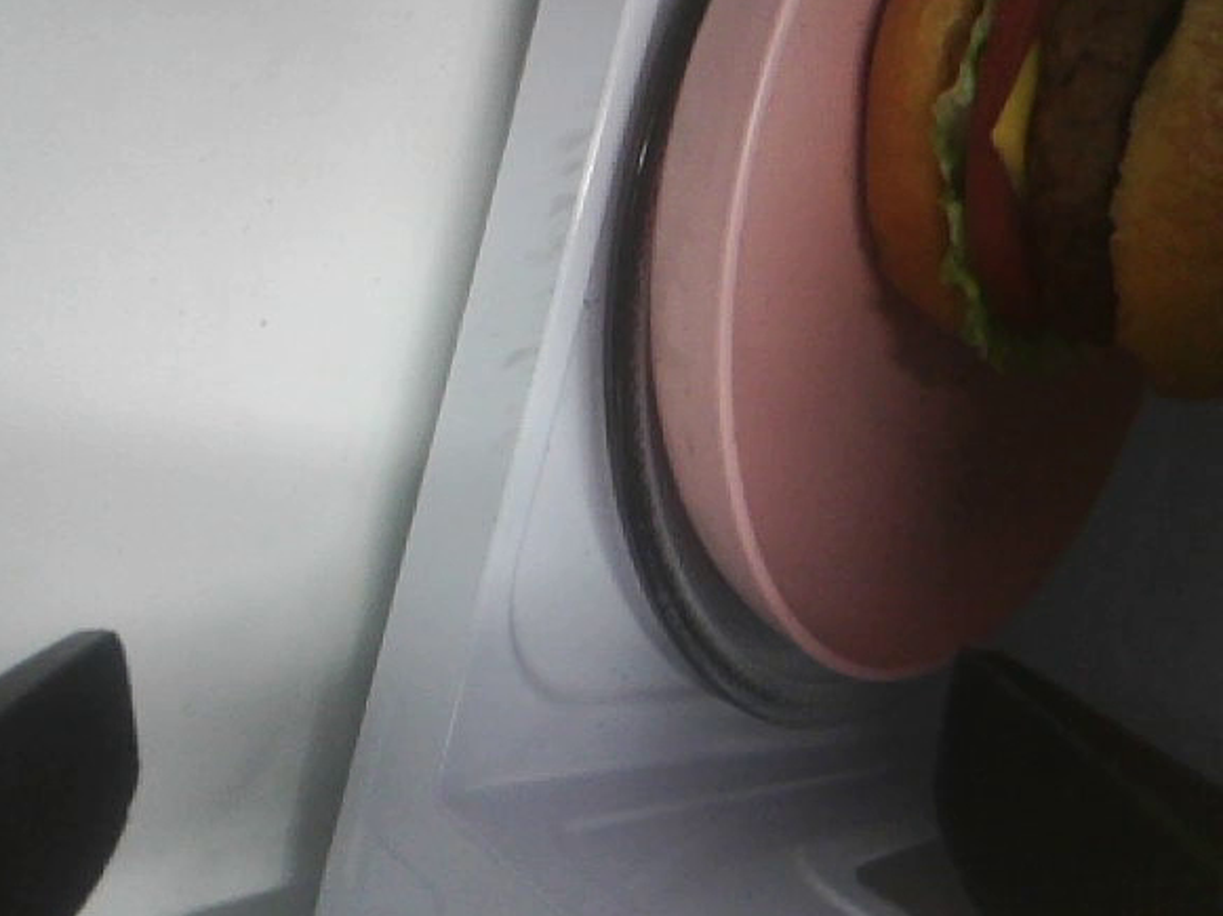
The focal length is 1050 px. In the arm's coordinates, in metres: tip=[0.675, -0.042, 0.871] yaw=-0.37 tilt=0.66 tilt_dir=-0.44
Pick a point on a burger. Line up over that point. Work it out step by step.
Burger: pixel (1043, 146)
Going straight down, the gripper lands at: (180, 421)
Error right in the picture ≈ 0.150 m
Error up in the picture ≈ 0.048 m
Picture right, in the arm's axes = (cos(yaw), sin(yaw)) = (cos(-0.37), sin(-0.37)) = (0.932, -0.362)
Picture up, in the arm's axes = (-sin(yaw), cos(yaw)) = (0.362, 0.932)
Move = error right * picture right + error up * picture up = 0.150 * (0.932, -0.362) + 0.048 * (0.362, 0.932) = (0.157, -0.010) m
New position = tip + move = (0.675, -0.042) + (0.157, -0.010) = (0.832, -0.052) m
Distance to move = sqrt(0.157^2 + (-0.010)^2) = 0.157 m
Lined up before moving (within 0.02 m)? 0.157 >= 0.02, so no
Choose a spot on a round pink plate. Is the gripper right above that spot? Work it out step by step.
Round pink plate: pixel (883, 491)
Going straight down, the gripper lands at: (180, 421)
Error right in the picture ≈ 0.170 m
Error up in the picture ≈ -0.048 m
Picture right, in the arm's axes = (cos(yaw), sin(yaw)) = (cos(-0.37), sin(-0.37)) = (0.932, -0.362)
Picture up, in the arm's axes = (-sin(yaw), cos(yaw)) = (0.362, 0.932)
Move = error right * picture right + error up * picture up = 0.170 * (0.932, -0.362) + (-0.048) * (0.362, 0.932) = (0.141, -0.106) m
New position = tip + move = (0.675, -0.042) + (0.141, -0.106) = (0.816, -0.148) m
Distance to move = sqrt(0.141^2 + (-0.106)^2) = 0.176 m
Lined up (within 0.02 m)? 0.176 >= 0.02, so no
